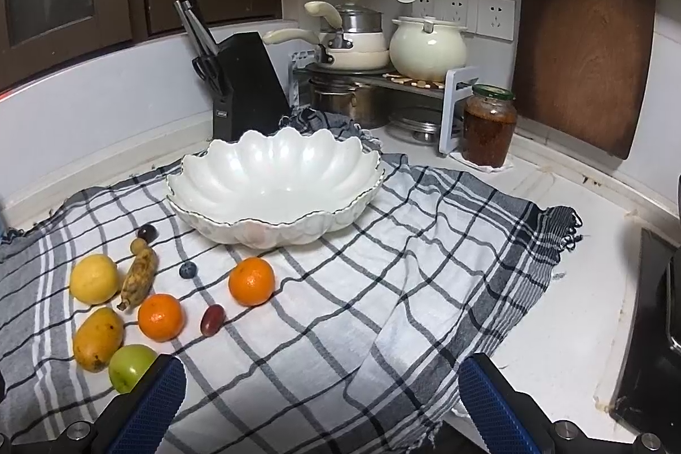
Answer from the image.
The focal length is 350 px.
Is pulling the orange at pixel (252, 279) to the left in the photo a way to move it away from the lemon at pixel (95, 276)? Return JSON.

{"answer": "no"}

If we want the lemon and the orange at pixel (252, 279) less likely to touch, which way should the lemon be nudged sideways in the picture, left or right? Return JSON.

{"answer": "left"}

